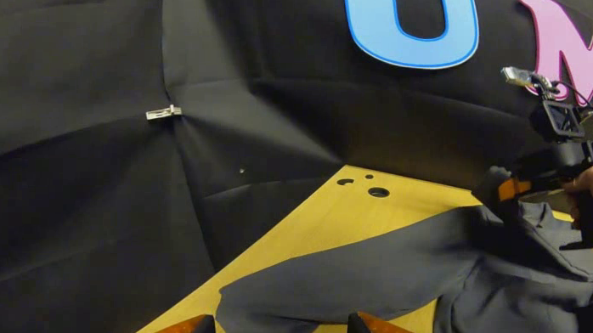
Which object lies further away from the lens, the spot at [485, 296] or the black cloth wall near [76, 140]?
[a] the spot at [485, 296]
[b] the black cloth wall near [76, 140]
[b] the black cloth wall near [76, 140]

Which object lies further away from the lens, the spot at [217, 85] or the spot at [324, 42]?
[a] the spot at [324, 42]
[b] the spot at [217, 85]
[b] the spot at [217, 85]

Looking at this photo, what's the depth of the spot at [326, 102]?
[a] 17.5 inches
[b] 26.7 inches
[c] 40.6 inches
[b] 26.7 inches

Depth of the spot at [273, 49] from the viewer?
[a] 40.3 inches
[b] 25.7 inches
[b] 25.7 inches

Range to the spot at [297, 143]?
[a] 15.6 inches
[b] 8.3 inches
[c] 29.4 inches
[c] 29.4 inches

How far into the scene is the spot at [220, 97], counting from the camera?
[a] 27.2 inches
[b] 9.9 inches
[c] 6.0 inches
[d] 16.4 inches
[a] 27.2 inches

